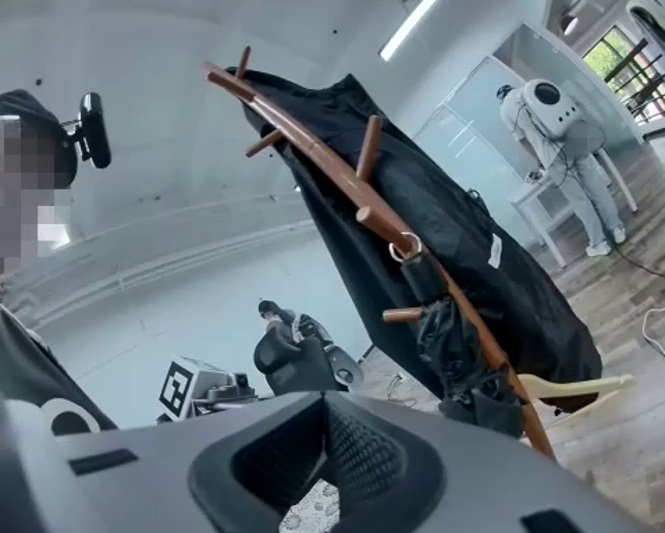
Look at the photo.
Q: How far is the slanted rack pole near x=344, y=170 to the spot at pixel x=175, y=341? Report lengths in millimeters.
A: roughly 3064 mm
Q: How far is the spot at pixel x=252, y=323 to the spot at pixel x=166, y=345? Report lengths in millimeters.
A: roughly 1241 mm
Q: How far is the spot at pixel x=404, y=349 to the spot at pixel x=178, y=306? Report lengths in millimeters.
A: roughly 3163 mm
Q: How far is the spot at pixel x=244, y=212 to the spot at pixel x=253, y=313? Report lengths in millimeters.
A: roughly 1731 mm
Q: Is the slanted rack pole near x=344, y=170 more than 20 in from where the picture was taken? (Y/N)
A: N
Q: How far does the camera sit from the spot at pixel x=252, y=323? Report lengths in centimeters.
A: roughly 294.2 cm
